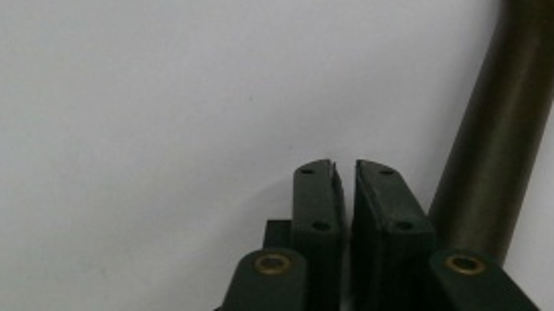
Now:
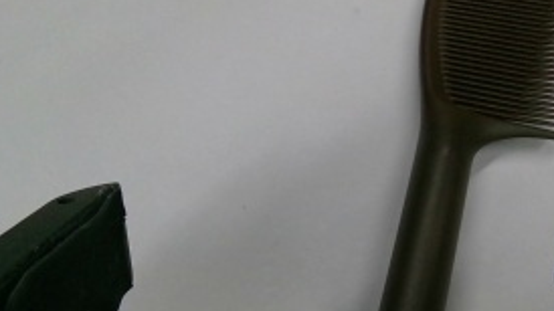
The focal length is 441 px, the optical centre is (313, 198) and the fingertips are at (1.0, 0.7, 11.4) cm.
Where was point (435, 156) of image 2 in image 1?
[522, 44]
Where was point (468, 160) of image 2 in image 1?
out of view
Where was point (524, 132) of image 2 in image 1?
out of view
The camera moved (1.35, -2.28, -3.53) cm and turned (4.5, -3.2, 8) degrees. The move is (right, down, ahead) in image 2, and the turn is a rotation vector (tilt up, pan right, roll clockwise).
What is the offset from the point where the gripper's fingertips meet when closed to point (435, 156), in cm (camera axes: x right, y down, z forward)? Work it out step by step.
Same point in image 1: (522, 44)
Lens distortion: small
Corrected for the turn = (522, 44) rotated by (-4.5, 3.2, -8) degrees = (525, 49)
Parallax in y = 49 − 156 = -107 px
Pixels from centre = 49 − 198 = -149 px
Depth = (focal length × move down − pixels from centre × move ahead) ÷ parallax = (441 × (-2.28) − (-149) × (-3.53)) ÷ (-107) = (-1005.48 − 525.97) ÷ (-107) = -1531.45 ÷ (-107) = 14.3 cm
Right of the camera = (x − centre x) × depth ÷ focal length = (435 − 313) × 14.3 ÷ 441 = 4.0 cm
Down from the camera = (y − centre y) × depth ÷ focal length = (156 − 198) × 14.3 ÷ 441 = -1.4 cm
Offset = (right, down, depth) − fingertips = (4.0, -1.4, 14.3) − (1.0, 0.7, 11.4) = (3.0, -2.1, 2.9) cm
Between the fingers? no
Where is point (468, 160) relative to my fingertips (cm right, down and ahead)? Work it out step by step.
Same point in image 1: out of view, so can't triangulate
Depth ≈ 14.7 cm
Right of the camera = (x − centre x) × depth ÷ focal length = (468 − 313) × 14.7 ÷ 441 = 5.2 cm
Down from the camera = (y − centre y) × depth ÷ focal length = (160 − 198) × 14.7 ÷ 441 = -1.3 cm
Offset = (right, down, depth) − fingertips = (5.2, -1.3, 14.7) − (1.0, 0.7, 11.4) = (4.2, -2.0, 3.3) cm
Between the fingers? no
